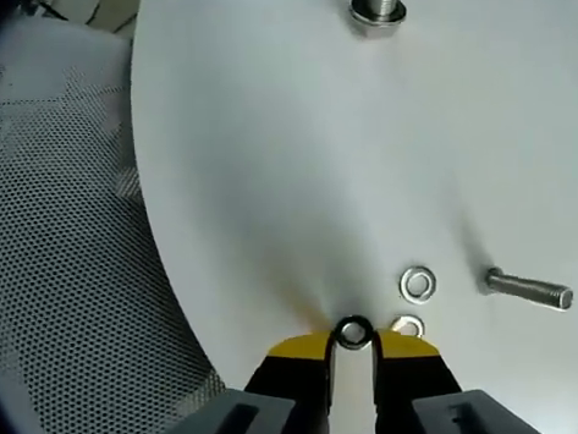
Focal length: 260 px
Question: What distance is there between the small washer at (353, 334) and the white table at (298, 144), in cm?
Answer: That's roughly 10.3 centimetres.

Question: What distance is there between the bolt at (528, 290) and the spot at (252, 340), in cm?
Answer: That's roughly 13.9 centimetres.

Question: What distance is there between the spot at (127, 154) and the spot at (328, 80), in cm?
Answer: That's roughly 15.7 centimetres.

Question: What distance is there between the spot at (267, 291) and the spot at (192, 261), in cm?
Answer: That's roughly 4.7 centimetres.

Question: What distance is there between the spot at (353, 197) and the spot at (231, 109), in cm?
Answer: That's roughly 9.0 centimetres.

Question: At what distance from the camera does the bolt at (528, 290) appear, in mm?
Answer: 69 millimetres, roughly.

